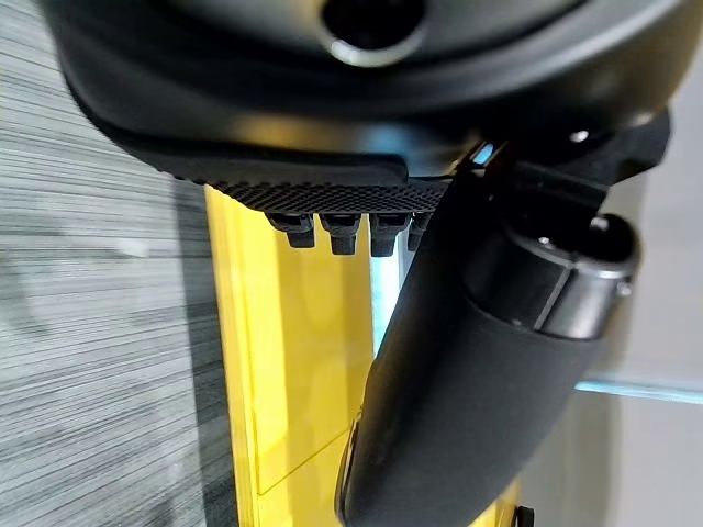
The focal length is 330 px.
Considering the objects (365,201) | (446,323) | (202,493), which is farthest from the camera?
(202,493)

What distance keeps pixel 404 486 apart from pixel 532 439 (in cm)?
3.4

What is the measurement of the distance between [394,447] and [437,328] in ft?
0.114

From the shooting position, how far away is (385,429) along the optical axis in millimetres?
82

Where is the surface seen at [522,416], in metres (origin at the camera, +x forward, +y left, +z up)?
(0.068, -0.031, -0.028)

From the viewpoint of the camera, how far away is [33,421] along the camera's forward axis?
0.461 m

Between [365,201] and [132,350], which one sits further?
[132,350]

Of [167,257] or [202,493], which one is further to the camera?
[202,493]

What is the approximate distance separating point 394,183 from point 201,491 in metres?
0.856

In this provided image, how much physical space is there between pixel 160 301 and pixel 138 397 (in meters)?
0.171

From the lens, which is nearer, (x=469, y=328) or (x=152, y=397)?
(x=469, y=328)

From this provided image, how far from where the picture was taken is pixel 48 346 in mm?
472

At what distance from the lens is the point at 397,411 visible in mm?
78

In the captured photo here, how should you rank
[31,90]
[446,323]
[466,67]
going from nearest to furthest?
[466,67], [446,323], [31,90]

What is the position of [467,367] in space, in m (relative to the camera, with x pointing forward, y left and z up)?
(0.065, -0.020, -0.018)

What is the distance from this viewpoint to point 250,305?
21.83 inches

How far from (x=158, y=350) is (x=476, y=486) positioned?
0.669 m

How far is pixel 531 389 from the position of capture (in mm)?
64

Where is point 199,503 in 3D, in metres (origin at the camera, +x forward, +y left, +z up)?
(0.692, 0.351, -0.472)

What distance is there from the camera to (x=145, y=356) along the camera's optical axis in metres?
0.586

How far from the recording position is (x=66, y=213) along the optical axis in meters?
0.480

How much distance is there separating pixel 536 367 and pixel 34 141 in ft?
2.127

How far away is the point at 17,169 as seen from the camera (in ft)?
1.416
